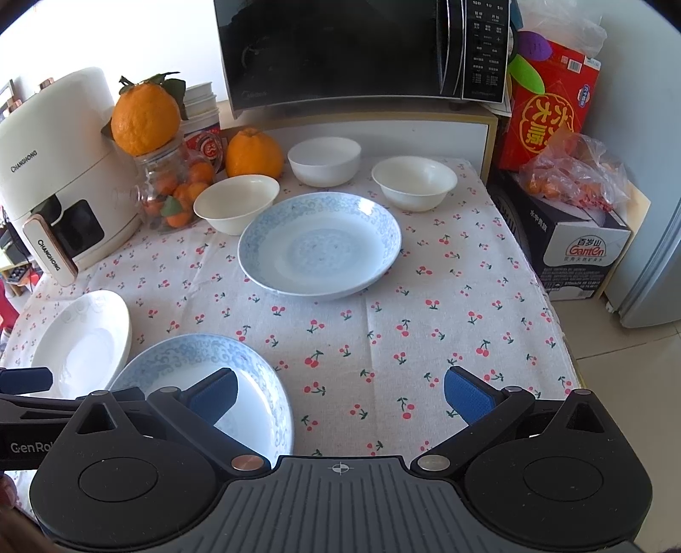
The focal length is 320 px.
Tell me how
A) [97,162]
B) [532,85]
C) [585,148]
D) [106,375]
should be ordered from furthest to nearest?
[585,148] → [532,85] → [97,162] → [106,375]

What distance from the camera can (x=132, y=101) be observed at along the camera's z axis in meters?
0.273

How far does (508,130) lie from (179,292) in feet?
2.369

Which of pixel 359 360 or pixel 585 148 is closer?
pixel 359 360

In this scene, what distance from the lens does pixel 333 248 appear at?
358mm

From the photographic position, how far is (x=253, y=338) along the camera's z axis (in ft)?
0.954

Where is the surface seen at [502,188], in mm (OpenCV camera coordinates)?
(408, -269, 706)

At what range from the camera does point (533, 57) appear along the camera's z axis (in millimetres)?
353

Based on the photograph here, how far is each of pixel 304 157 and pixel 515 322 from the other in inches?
15.21

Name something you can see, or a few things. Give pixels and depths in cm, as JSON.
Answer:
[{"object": "bag", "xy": [570, 179], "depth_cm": 48.7}]

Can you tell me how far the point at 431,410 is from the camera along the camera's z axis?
0.763 feet

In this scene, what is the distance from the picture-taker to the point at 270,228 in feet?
1.240

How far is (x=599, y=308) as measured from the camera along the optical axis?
657 mm

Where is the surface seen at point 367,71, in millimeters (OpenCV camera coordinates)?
(38, -342, 400)

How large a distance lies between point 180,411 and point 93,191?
0.437 m

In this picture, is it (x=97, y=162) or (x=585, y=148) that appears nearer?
(x=97, y=162)

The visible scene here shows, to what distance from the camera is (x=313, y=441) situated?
22.2 centimetres

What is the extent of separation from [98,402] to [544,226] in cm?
70.3
